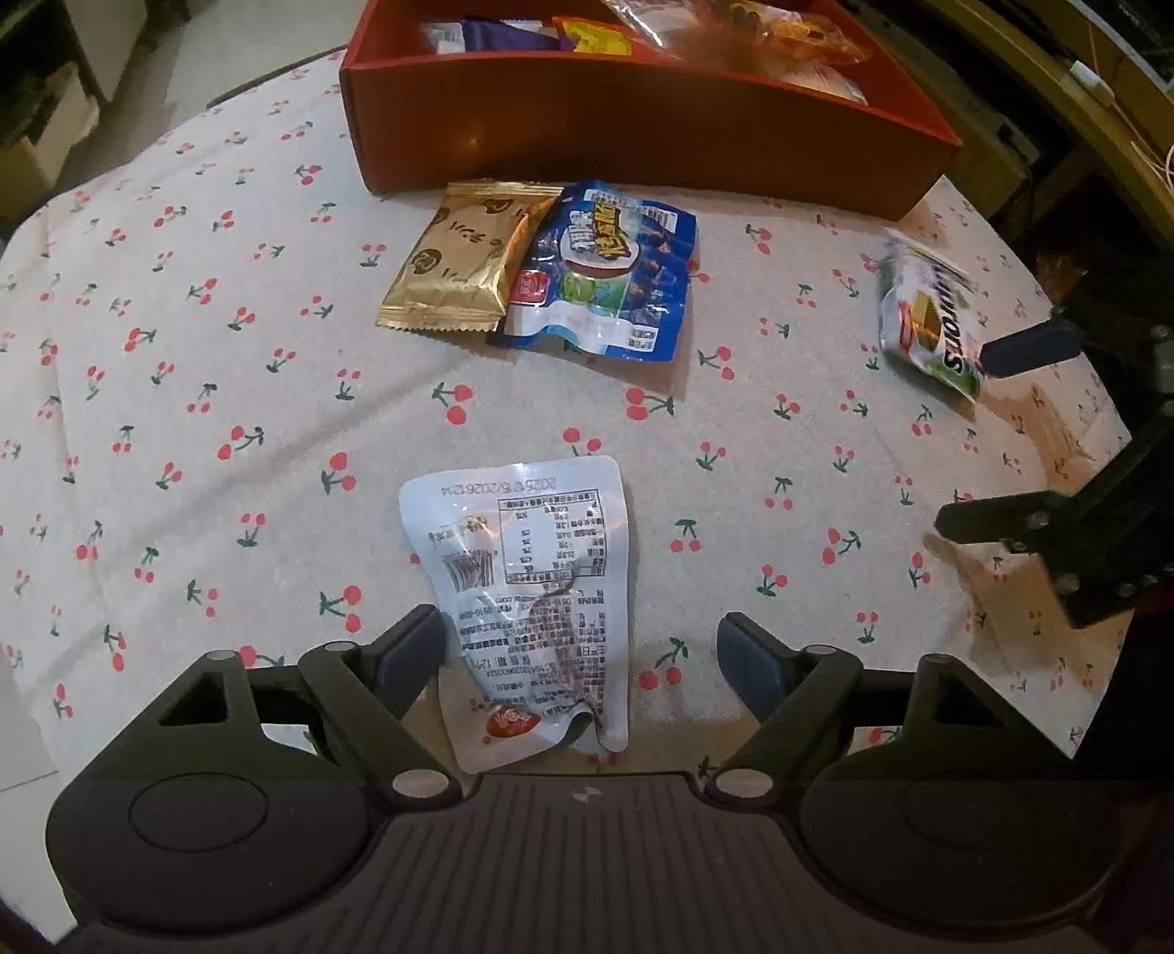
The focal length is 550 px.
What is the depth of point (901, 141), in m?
0.186
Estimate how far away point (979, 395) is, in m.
0.220
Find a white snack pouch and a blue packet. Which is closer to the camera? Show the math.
White snack pouch: pixel (533, 588), depth ≈ 15.6 cm
Blue packet: pixel (610, 283), depth ≈ 18.4 cm
Comparison: 15.6 < 18.4
Answer: white snack pouch
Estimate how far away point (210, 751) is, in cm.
5.6
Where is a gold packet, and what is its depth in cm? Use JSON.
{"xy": [467, 257], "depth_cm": 17.8}
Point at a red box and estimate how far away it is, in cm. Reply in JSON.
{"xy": [661, 133], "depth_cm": 18.9}
